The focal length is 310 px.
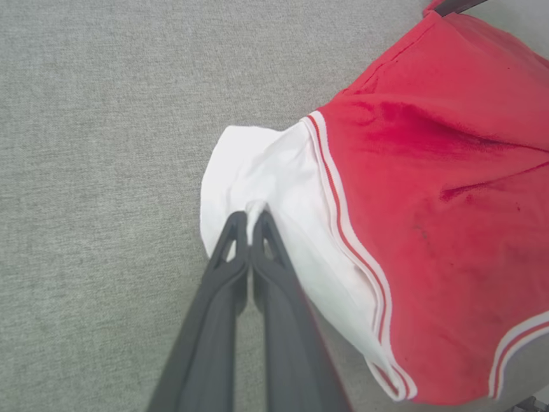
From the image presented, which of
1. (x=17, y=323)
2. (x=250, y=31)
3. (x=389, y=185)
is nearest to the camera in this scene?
(x=17, y=323)

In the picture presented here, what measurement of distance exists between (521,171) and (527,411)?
391 millimetres

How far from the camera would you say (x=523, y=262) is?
0.23 m

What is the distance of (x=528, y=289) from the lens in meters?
0.22

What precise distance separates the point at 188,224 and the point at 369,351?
12.0 centimetres

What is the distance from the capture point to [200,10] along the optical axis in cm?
23.5

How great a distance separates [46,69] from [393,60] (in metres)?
0.25

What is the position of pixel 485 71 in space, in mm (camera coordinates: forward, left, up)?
(271, -185, 117)

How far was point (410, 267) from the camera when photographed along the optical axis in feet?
0.65

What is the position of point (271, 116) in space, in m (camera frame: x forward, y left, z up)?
(0.212, 0.002, 0.061)

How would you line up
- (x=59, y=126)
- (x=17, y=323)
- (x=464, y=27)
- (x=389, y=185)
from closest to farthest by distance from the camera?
(x=17, y=323) → (x=59, y=126) → (x=389, y=185) → (x=464, y=27)

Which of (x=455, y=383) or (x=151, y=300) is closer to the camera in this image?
(x=151, y=300)

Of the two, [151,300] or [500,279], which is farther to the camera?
[500,279]

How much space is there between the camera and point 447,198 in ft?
0.72

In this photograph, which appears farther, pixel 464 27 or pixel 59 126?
pixel 464 27

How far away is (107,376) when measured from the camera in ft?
0.48

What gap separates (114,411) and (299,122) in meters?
0.19

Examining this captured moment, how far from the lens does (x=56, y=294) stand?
0.15m

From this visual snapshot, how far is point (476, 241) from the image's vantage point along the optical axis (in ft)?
0.71

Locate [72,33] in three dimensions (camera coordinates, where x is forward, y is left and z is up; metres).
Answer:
(0.200, 0.137, 0.117)

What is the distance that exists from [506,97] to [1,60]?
1.224 ft

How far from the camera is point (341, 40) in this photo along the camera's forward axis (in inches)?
10.19

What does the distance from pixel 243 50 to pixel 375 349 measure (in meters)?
0.21
